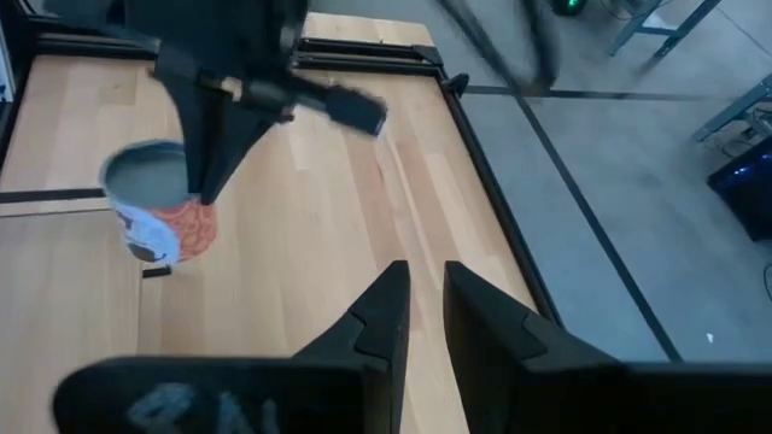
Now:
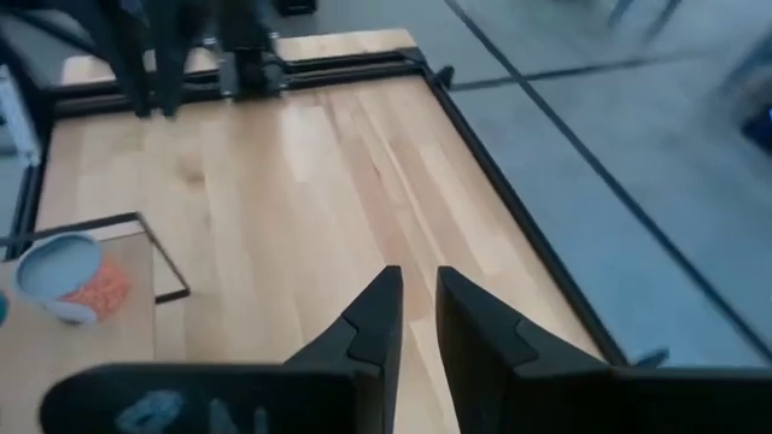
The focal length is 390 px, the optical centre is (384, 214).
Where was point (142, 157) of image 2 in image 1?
[133, 114]
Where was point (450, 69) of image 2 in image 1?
[465, 77]
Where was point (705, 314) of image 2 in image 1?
[649, 347]
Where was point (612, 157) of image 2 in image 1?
[590, 185]
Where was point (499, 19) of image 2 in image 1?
[506, 29]
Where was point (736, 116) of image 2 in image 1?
[707, 166]
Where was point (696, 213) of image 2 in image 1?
[657, 252]
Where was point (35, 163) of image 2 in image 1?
[8, 99]
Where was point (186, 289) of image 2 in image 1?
[167, 268]
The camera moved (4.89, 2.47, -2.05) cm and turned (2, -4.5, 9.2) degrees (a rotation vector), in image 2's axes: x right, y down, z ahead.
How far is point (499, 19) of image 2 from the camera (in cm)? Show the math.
Same point in image 1: (506, 29)
Lens distortion: small
With the camera's turn undone = (506, 29) rotated by (-2, 4.5, -9.2) degrees = (507, 21)
Parallax in x = 507 - 499 = 8 px, too small to triangulate
Depth by eye ~ 282.2 cm
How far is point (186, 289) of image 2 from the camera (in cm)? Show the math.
Same point in image 1: (167, 268)
Lens distortion: small
With the camera's turn undone = (167, 268) rotated by (-2, 4.5, -9.2) degrees = (216, 310)
Parallax in x = 216 - 186 = 30 px
Pixels from centre = 216 - 384 = -168 px
Depth = (focal length * move right - pixels from centre * move ahead) / parallax = (390 * 4.89 - (-168) * (-2.05)) / 30 = (1907.1 - 344.4) / 30 = 1562.7 / 30 = 52.1 cm
